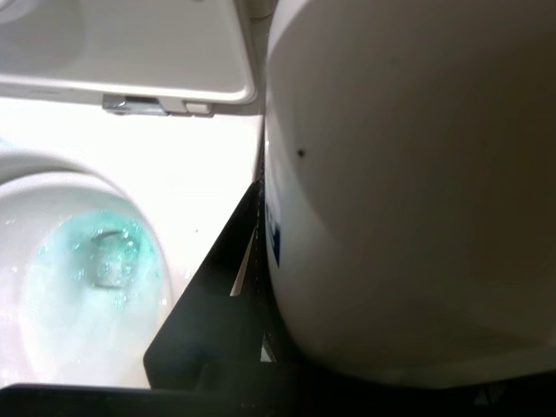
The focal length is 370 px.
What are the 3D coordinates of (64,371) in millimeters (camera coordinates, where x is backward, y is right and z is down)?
(-490, -263, 202)

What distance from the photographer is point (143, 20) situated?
0.25 meters

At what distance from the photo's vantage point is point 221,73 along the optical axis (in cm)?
29.4

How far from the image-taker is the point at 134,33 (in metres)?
0.26

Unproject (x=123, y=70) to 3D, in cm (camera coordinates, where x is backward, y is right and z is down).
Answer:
(-30.3, -11.9, -10.8)

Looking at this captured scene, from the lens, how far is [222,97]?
323 mm

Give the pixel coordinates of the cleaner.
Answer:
[464, 191]

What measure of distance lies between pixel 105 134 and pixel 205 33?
167mm

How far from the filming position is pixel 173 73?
0.989 feet

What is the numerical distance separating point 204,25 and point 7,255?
1.296ft

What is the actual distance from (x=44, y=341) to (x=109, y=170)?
0.28m

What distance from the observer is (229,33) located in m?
0.25

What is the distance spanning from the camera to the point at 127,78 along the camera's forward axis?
1.030 feet

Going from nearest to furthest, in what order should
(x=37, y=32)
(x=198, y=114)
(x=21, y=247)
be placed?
(x=37, y=32), (x=198, y=114), (x=21, y=247)

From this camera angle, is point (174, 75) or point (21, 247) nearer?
point (174, 75)

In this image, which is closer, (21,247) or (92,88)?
(92,88)

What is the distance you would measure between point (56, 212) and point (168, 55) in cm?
30.2

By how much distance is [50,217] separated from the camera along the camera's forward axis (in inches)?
19.10
